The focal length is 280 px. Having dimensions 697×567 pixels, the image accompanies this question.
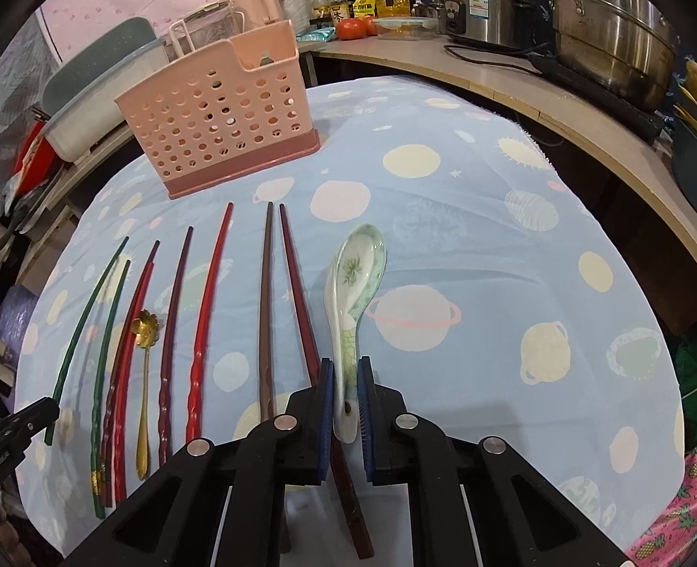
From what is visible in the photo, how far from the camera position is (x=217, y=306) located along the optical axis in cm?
17.7

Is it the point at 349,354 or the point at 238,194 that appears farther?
the point at 238,194

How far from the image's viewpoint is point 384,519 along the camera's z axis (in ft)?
0.313

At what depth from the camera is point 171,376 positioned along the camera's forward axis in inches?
5.97

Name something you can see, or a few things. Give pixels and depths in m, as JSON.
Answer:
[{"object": "ceramic spoon", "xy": [355, 282], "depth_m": 0.161}, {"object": "cloth", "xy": [481, 247], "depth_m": 0.174}]

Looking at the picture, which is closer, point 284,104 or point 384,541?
point 384,541

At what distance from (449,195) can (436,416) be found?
6.33 inches

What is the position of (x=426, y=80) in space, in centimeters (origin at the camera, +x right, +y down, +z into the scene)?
(13.9, -36.5, 40.0)

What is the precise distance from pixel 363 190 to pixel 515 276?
5.23 inches

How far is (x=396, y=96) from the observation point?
34.6cm

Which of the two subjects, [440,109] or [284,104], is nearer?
[284,104]

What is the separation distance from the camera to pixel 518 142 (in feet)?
0.838

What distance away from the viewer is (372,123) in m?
0.294

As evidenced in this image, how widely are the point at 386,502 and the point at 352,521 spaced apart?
0.74 inches

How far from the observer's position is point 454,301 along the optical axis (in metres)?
0.155

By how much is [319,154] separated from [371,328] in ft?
0.642

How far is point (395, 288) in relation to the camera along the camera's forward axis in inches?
6.52

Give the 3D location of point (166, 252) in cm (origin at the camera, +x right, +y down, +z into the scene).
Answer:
(-16.7, -3.1, 22.2)
